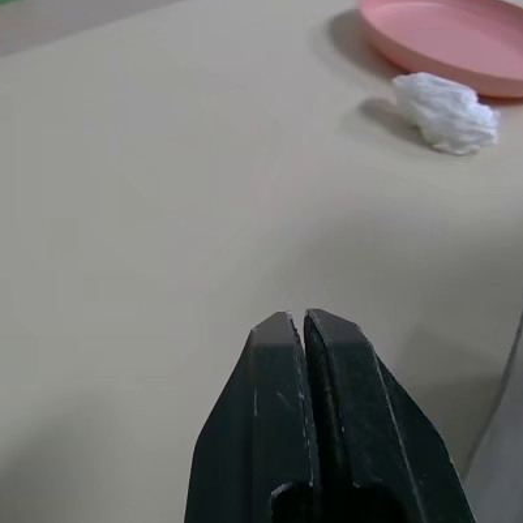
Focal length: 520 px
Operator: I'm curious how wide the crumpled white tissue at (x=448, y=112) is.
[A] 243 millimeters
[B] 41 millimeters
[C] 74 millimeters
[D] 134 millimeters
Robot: B
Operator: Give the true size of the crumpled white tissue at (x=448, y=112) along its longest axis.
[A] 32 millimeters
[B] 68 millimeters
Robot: B
